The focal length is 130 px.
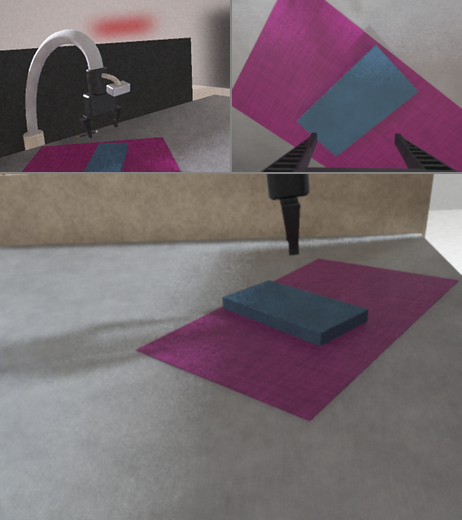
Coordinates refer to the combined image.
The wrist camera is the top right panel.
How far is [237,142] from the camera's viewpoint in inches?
12.35

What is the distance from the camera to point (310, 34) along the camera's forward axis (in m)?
0.24

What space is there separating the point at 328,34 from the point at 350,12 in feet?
0.17

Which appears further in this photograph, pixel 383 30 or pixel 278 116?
pixel 278 116

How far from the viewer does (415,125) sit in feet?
0.88

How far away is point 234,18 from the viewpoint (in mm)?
244

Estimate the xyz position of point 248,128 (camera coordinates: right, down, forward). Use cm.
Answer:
(-22.4, 9.6, 30.2)

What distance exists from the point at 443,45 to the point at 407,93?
4.05 inches

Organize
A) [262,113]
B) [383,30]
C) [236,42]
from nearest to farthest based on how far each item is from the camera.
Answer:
[383,30] < [236,42] < [262,113]

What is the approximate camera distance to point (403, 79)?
227 millimetres

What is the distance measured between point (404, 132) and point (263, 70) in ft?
1.03

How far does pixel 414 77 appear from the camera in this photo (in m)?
0.25

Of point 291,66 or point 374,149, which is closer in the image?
point 291,66

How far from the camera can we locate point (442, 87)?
0.816 feet

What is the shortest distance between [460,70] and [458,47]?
41 millimetres

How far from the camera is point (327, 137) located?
266 millimetres

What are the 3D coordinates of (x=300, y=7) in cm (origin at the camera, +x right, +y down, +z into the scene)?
(-8.0, -13.6, 23.0)
